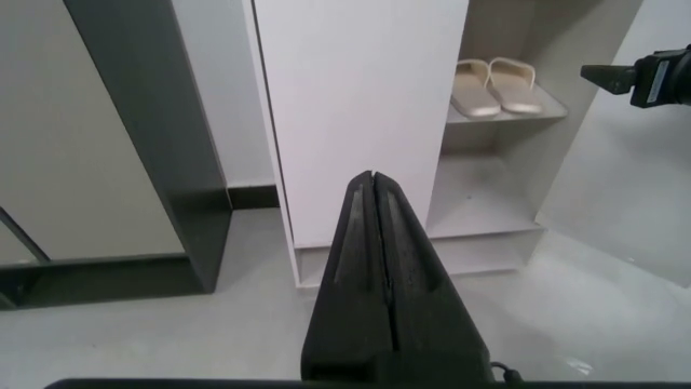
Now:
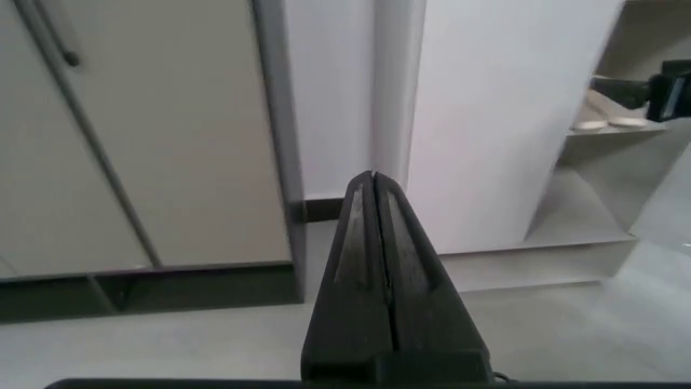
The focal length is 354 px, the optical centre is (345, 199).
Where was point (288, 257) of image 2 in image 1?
[182, 249]
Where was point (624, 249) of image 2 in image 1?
[533, 237]
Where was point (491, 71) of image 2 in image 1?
[347, 57]
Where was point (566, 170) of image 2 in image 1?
[490, 157]
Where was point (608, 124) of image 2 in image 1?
[502, 111]
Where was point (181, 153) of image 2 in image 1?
[35, 147]
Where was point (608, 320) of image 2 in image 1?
[516, 309]
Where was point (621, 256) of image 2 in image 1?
[533, 245]
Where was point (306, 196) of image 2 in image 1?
[227, 184]
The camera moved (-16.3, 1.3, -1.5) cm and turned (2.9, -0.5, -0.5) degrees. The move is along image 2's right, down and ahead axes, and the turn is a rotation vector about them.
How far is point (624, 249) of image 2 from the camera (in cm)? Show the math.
Match in image 1: (533, 237)
Lens distortion: small
Without the rotation = (533, 237) rotated by (-2.9, 0.5, 0.5) degrees = (538, 257)
Parallax in x = 538 - 624 = -86 px
Pixels from centre = 538 - 345 = 193 px
Depth = (focal length * move right - pixels from centre * move ahead) / parallax = (354 * (-16.3) - 193 * (-1.5)) / (-86) = (-5770.2 - (-289.5)) / (-86) = -5480.7 / (-86) = 63.7 cm
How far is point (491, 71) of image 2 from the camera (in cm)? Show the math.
Match in image 1: (347, 57)
Lens distortion: small
Without the rotation = (347, 57) rotated by (-2.9, 0.5, 0.5) degrees = (351, 77)
Parallax in x = 351 - 491 = -140 px
Pixels from centre = 351 - 345 = 6 px
Depth = (focal length * move right - pixels from centre * move ahead) / parallax = (354 * (-16.3) - 6 * (-1.5)) / (-140) = (-5770.2 - (-9)) / (-140) = -5761.2 / (-140) = 41.2 cm
